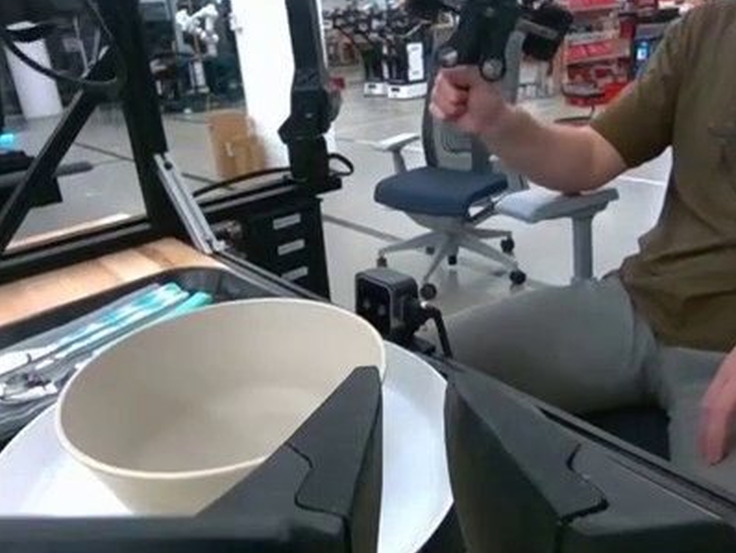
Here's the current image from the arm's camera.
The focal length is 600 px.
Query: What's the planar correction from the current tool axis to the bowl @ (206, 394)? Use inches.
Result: 4.4 in to the left / 5.7 in down
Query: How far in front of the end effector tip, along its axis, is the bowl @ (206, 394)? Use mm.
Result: Approx. 247 mm
